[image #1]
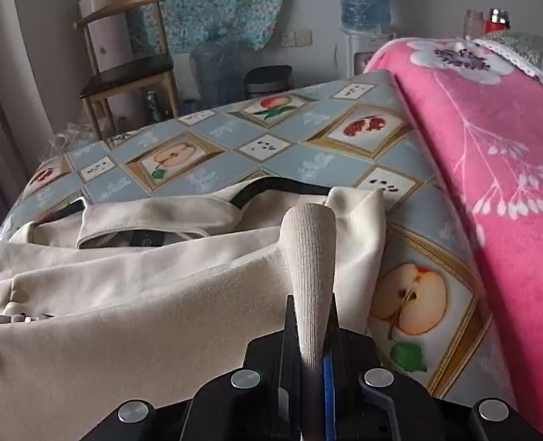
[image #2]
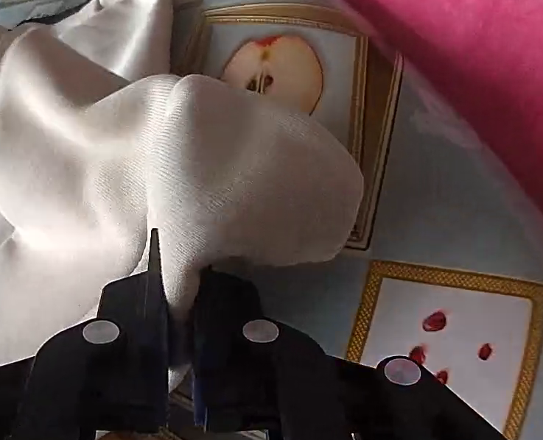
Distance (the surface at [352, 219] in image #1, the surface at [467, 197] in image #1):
5.5 in
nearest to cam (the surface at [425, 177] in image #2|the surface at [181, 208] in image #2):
the surface at [181, 208] in image #2
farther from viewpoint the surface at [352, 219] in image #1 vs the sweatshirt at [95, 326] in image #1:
the surface at [352, 219] in image #1
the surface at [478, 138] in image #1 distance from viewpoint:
16.0 in
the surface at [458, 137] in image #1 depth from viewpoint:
16.9 in
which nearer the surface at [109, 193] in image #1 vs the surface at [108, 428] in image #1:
the surface at [108, 428] in image #1
